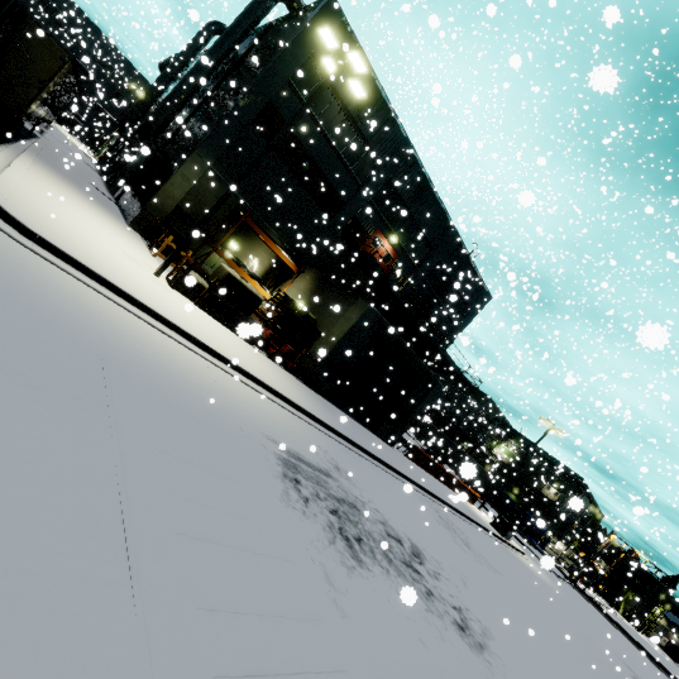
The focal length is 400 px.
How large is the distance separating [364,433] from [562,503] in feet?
238

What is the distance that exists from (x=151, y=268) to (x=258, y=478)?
1161 cm

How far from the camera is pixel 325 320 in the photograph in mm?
20663

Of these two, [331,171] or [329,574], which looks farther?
[331,171]

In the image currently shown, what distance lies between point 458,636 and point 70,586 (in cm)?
730

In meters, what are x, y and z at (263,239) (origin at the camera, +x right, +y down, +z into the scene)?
(-3.99, -5.23, 21.63)

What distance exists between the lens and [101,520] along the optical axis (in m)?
3.51

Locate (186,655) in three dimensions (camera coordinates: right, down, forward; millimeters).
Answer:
(-1162, 2409, 2995)

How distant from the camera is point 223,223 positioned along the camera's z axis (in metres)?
22.0

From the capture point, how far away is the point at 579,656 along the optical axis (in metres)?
14.5

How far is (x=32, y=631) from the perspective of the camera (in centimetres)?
239

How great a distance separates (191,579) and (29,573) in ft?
4.59

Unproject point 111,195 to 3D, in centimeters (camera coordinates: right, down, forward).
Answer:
(-1476, -930, 2674)

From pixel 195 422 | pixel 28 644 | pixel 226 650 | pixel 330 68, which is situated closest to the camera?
pixel 28 644

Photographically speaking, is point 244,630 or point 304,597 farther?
point 304,597

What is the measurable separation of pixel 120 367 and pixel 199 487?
2576 millimetres

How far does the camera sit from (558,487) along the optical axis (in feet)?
250

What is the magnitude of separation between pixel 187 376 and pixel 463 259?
2842cm

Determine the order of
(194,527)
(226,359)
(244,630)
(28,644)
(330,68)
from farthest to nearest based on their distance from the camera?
(330,68)
(226,359)
(194,527)
(244,630)
(28,644)

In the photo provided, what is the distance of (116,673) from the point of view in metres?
2.52

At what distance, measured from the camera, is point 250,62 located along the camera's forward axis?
25134mm

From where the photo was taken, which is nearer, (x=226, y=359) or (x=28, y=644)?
(x=28, y=644)

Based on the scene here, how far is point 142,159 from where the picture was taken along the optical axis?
2893 centimetres
